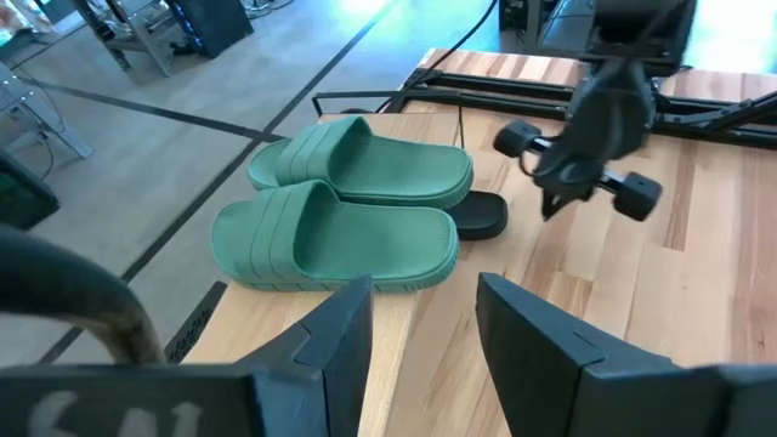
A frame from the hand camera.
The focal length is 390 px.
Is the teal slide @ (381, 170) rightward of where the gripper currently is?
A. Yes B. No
B

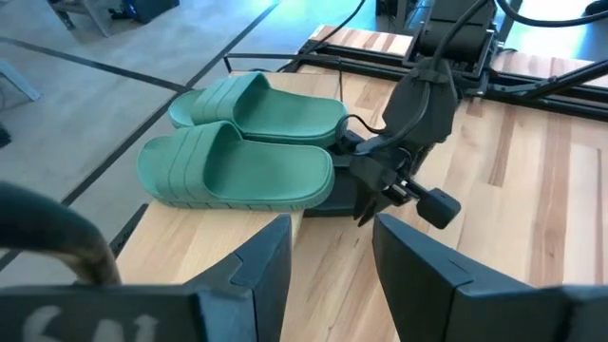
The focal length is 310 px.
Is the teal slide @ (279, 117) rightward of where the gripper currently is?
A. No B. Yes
A

